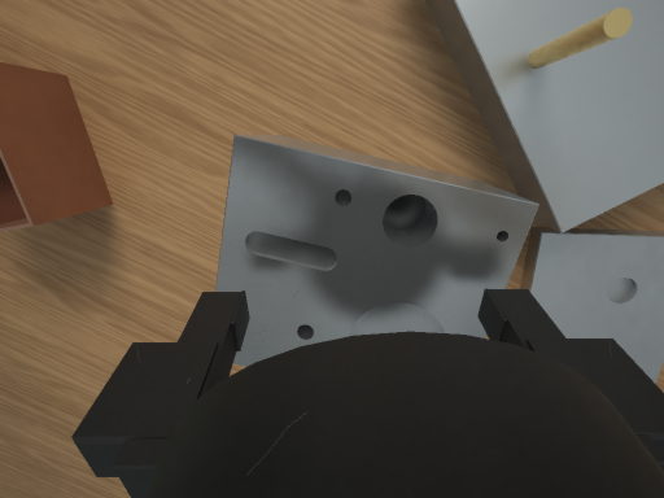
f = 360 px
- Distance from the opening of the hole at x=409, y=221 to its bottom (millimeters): 27 mm
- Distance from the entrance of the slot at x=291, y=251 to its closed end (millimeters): 3 mm
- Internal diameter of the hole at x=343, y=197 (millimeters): 6 mm
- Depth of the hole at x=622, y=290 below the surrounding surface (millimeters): 3 mm
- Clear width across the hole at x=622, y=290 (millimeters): 15 mm
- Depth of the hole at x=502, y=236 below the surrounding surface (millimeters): 7 mm
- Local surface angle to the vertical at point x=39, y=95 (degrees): 0 deg
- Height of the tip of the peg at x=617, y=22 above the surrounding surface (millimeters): 48 mm
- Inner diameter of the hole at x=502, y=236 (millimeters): 4 mm
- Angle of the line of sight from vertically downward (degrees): 18 deg
